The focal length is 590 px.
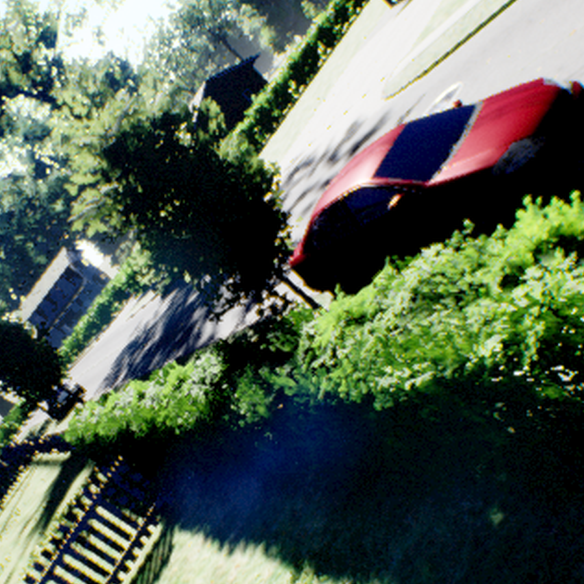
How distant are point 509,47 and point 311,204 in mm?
6723

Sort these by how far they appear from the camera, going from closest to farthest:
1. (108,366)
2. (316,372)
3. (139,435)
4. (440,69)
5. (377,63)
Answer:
(316,372) < (139,435) < (440,69) < (377,63) < (108,366)

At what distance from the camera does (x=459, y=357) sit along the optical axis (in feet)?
12.8

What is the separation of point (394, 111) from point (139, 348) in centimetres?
1660

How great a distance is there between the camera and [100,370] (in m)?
36.4

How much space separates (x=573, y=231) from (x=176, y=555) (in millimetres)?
7723

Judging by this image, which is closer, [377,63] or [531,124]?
[531,124]

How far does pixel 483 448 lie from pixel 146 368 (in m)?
19.9

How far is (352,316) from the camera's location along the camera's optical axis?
5535 millimetres

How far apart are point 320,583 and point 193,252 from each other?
5.33 meters

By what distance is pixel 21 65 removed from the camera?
114 feet

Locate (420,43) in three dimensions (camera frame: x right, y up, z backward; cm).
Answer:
(392, 791, -2152)

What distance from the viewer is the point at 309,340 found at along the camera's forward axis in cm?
610

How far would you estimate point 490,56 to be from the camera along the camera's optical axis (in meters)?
14.3

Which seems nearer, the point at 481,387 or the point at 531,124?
the point at 481,387

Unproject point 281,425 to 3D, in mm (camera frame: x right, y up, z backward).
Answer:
(-135, -1430, -6152)

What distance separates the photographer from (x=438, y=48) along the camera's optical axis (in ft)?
60.8

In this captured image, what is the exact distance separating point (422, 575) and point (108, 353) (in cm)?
3734

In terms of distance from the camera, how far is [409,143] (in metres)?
8.94

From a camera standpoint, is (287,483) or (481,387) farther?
(287,483)

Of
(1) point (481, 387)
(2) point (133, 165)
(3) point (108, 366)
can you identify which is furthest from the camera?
(3) point (108, 366)

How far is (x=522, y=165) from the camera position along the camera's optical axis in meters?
7.46

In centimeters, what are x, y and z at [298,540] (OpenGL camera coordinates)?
(6, -294, -673)
